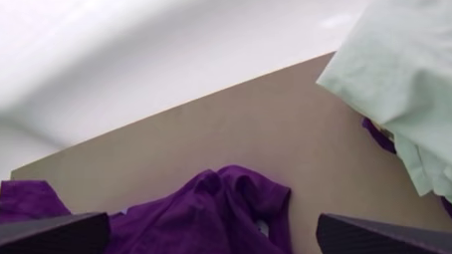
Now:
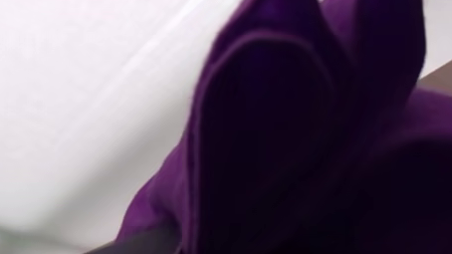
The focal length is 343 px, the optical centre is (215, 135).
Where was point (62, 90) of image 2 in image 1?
out of view
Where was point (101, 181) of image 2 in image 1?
[125, 55]
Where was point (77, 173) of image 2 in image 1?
[103, 40]
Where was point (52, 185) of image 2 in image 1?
[63, 54]
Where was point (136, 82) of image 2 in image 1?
out of view
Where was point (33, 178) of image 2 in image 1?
[45, 42]
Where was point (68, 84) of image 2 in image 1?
out of view
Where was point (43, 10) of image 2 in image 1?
out of view
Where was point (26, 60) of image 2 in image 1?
out of view
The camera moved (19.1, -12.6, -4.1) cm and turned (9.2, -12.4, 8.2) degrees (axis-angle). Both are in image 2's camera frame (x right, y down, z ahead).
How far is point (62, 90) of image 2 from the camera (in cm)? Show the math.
Same point in image 1: out of view, so can't triangulate
Depth ≈ 45.7 cm
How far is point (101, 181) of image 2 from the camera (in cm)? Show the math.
Same point in image 1: (125, 55)
Lens distortion: too large to triangulate
Depth ≈ 66.8 cm
